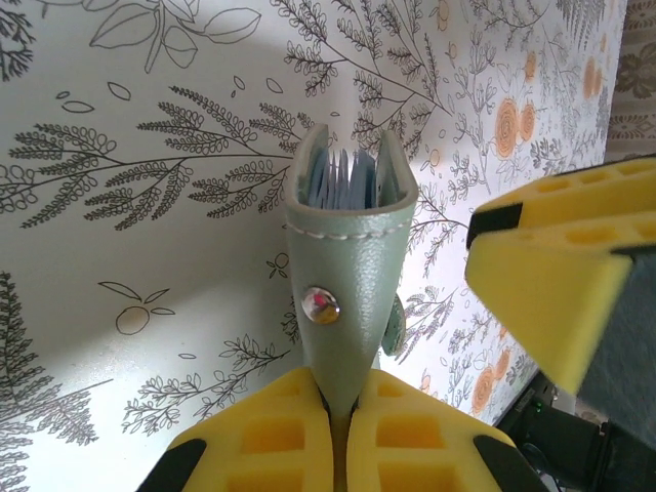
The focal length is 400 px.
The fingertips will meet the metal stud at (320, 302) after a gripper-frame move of 3 millimetres left, 36 millimetres up and 17 millimetres back.
